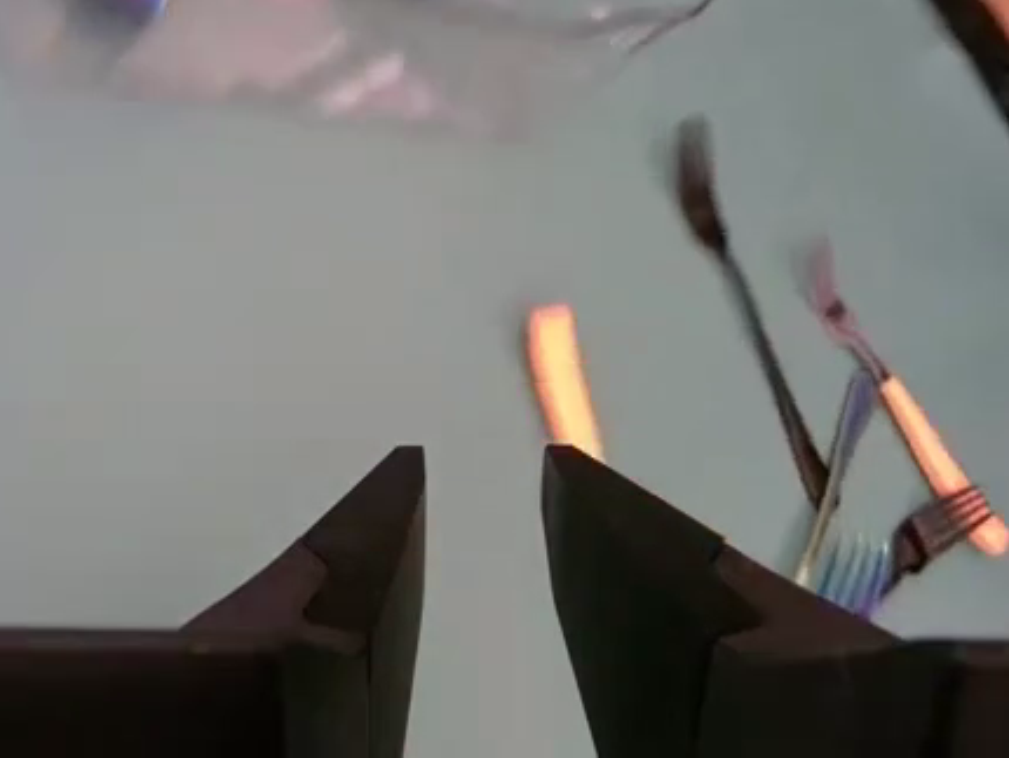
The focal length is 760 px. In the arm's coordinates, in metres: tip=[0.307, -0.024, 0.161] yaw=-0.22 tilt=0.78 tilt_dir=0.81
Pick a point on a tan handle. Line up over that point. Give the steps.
Tan handle: pixel (949, 479)
Going straight down, the gripper lands at: (214, 533)
Offset right in the image ≈ 0.387 m
Offset up in the image ≈ 0.033 m
Image right, in the arm's axes = (cos(yaw), sin(yaw)) = (cos(-0.22), sin(-0.22)) = (0.976, -0.218)
Image up, in the arm's axes = (-sin(yaw), cos(yaw)) = (0.218, 0.976)
Move = offset right × image right + offset up × image up = 0.387 × (0.976, -0.218) + 0.033 × (0.218, 0.976) = (0.385, -0.052) m
New position = tip + move = (0.307, -0.024) + (0.385, -0.052) = (0.692, -0.076) m
Length of the move = √(0.385² + (-0.052)²) = 0.388 m
Already lined up (within 0.02 m)? 0.388 ≥ 0.02, so no
